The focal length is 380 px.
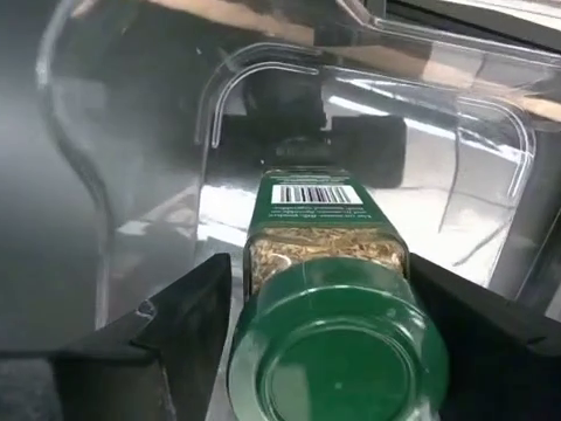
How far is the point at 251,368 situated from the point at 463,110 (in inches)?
5.86

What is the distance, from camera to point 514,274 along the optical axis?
0.19 metres

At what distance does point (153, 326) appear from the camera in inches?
2.56

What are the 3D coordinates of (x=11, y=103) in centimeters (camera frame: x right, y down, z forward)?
(-12.2, -4.9, 17.3)

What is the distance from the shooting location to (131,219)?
189 mm

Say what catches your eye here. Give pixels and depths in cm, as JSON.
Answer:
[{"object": "lid", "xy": [340, 351], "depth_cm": 7.3}, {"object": "green-lidded spice jar", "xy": [324, 281], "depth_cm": 7.7}]

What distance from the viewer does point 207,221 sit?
18.8cm

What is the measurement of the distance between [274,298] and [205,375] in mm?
23

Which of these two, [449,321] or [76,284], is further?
[76,284]

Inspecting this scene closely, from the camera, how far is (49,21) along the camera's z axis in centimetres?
16.1

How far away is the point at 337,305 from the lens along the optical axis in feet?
0.24

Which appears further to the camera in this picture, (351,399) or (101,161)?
(101,161)

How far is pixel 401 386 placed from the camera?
7.4cm

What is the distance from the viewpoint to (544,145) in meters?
0.17

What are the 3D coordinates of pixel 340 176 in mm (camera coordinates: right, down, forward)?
(23, -13, 146)

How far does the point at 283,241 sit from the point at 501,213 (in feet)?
0.45

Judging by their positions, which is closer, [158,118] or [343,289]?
[343,289]

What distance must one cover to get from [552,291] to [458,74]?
11.6 centimetres
